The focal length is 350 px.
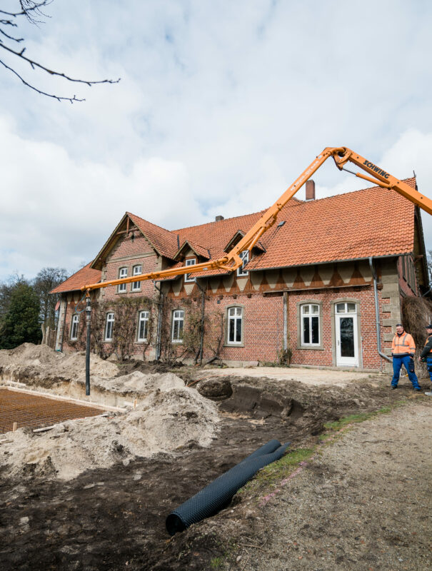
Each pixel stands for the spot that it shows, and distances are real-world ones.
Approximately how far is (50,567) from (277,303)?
13.7 metres

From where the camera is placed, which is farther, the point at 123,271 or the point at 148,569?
the point at 123,271

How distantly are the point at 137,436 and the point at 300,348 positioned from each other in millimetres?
9739

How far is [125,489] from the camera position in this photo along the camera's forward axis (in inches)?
172

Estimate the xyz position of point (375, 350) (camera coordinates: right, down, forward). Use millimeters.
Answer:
(6025, 2461, 13102)

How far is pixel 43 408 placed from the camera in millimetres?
9195

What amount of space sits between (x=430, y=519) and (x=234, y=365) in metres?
13.7

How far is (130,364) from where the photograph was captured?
17.9 m

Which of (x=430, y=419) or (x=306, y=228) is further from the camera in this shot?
(x=306, y=228)

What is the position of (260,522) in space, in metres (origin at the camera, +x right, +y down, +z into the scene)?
(0.36, 1.94, 2.85)

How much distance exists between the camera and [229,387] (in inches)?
402

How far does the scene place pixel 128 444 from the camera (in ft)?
19.9

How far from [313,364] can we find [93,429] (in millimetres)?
10168

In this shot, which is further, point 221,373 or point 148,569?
point 221,373

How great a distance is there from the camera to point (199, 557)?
242 cm

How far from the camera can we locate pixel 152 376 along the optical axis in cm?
1177

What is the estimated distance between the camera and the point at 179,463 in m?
5.41

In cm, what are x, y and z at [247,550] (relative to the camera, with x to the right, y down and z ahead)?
(22, 188, 247)

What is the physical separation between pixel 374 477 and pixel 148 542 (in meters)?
2.47

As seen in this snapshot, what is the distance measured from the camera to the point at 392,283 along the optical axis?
43.0 ft

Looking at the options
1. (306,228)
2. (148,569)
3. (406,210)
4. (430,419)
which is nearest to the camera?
(148,569)

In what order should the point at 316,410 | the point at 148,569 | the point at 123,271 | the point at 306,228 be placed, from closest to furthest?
the point at 148,569 → the point at 316,410 → the point at 306,228 → the point at 123,271

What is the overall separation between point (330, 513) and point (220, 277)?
15.0m
